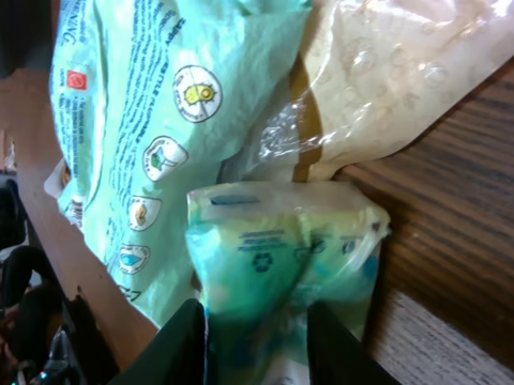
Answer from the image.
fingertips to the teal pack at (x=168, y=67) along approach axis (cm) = 1.5
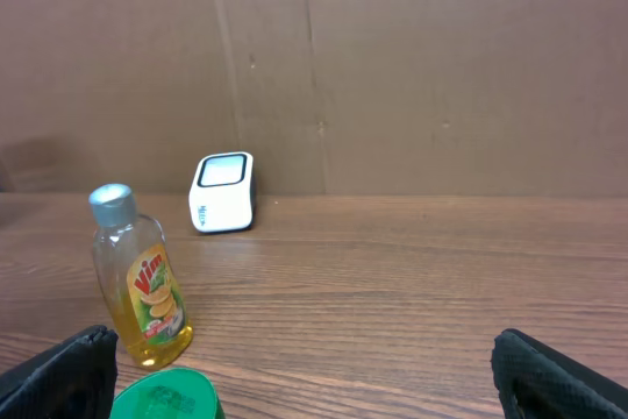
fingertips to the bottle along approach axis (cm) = 17.9
